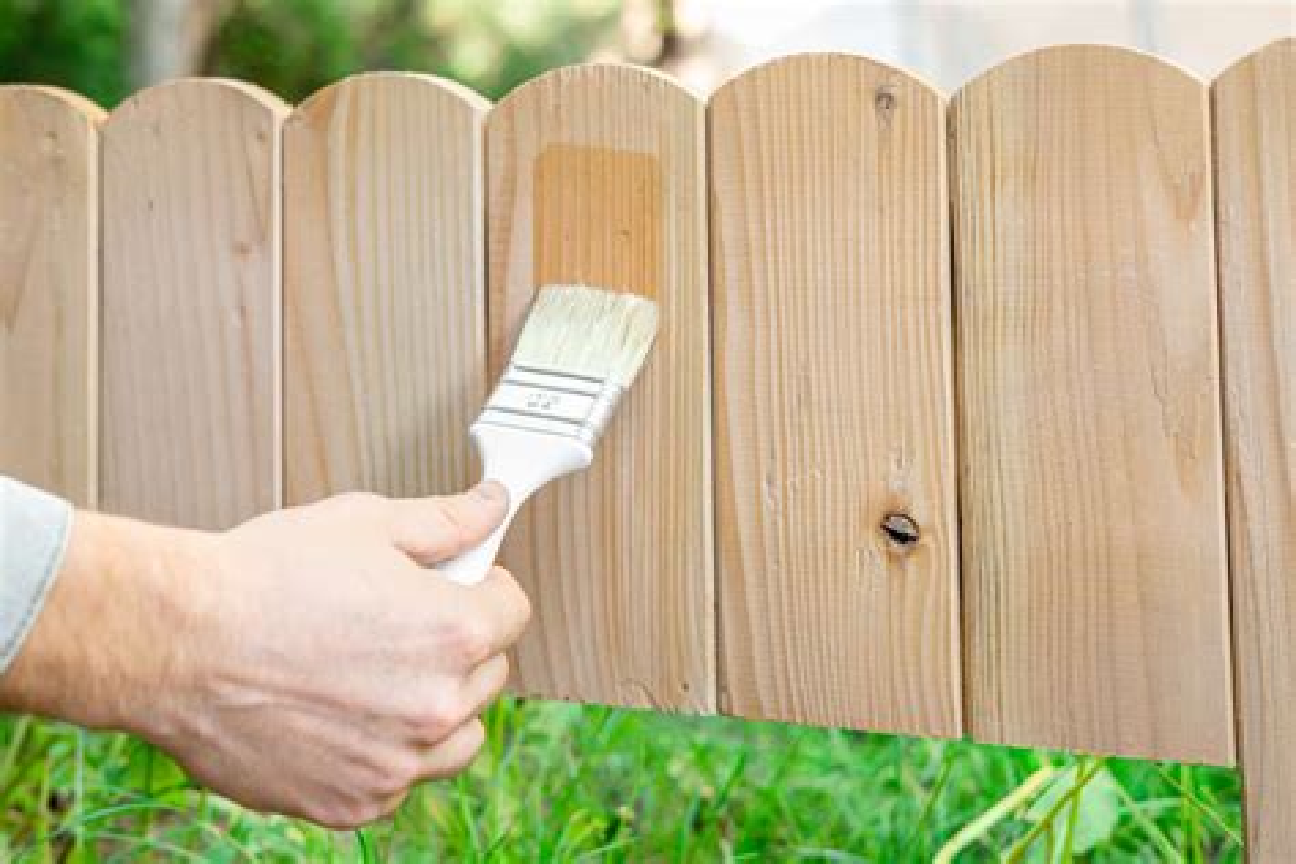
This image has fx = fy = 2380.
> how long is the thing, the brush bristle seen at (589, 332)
0.045 m
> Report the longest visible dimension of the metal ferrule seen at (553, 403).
0.042 m
